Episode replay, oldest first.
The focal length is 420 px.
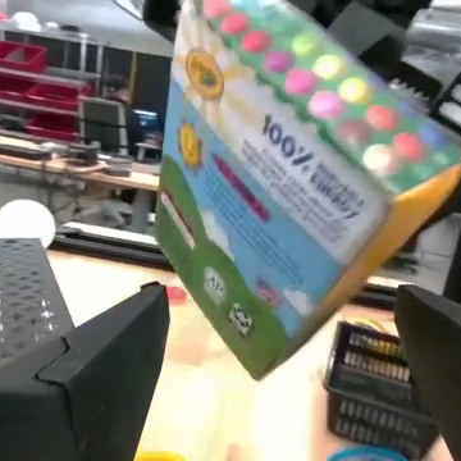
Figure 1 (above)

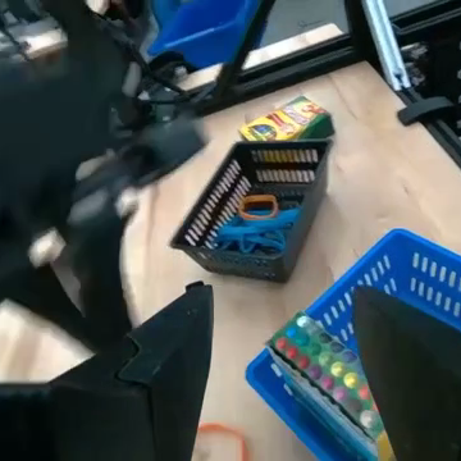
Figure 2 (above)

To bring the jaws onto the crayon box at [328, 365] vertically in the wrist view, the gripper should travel 7.2 cm down.
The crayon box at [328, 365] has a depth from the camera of 19.8 cm.
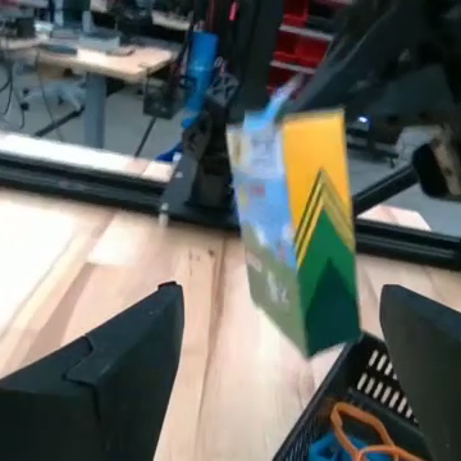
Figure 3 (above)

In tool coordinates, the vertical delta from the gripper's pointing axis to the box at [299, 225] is 0.5 cm up.
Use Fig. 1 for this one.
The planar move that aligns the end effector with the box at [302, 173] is 0.2 cm to the right and 3.7 cm up.
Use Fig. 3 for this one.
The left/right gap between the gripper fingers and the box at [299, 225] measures 0.9 cm to the right.
